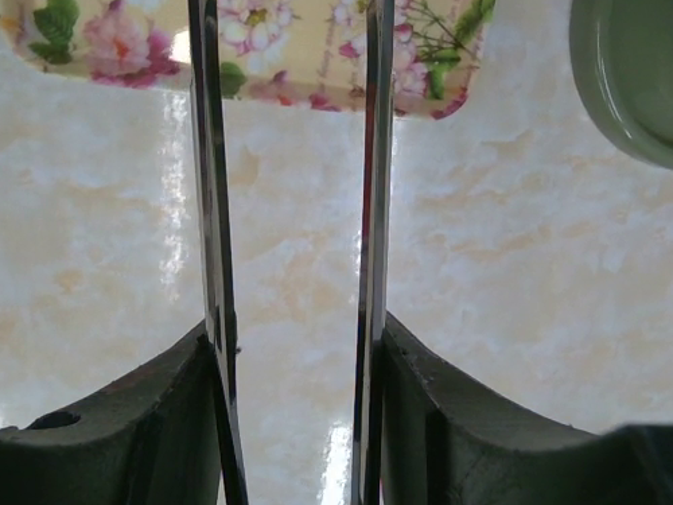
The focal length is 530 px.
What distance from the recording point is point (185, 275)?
284mm

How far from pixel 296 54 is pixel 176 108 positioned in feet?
0.208

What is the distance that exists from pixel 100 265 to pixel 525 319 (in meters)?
0.248

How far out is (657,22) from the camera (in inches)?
10.32

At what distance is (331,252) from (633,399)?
0.774 feet

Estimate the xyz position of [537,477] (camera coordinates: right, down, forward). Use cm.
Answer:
(1.7, 1.9, 4.6)

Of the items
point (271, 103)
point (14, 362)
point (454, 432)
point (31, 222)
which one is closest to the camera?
point (454, 432)

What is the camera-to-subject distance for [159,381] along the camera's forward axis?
89mm

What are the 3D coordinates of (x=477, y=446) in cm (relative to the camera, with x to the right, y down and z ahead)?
(1.5, 2.1, 5.8)

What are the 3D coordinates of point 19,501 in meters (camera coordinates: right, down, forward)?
(-0.025, 0.020, 0.041)

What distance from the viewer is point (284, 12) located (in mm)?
239

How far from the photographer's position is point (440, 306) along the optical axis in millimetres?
314

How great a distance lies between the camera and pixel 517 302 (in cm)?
32.0

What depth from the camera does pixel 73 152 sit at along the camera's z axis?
0.826ft

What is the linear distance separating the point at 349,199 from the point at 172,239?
0.313 feet

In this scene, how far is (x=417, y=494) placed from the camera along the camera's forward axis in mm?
80

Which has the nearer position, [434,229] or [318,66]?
[318,66]

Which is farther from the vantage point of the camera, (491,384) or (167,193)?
(491,384)

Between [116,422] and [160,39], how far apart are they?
0.212 m

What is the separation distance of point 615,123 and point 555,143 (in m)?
0.030

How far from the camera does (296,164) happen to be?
0.270 m

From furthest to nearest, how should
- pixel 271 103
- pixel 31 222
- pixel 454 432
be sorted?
pixel 31 222
pixel 271 103
pixel 454 432

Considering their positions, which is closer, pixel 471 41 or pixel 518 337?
pixel 471 41
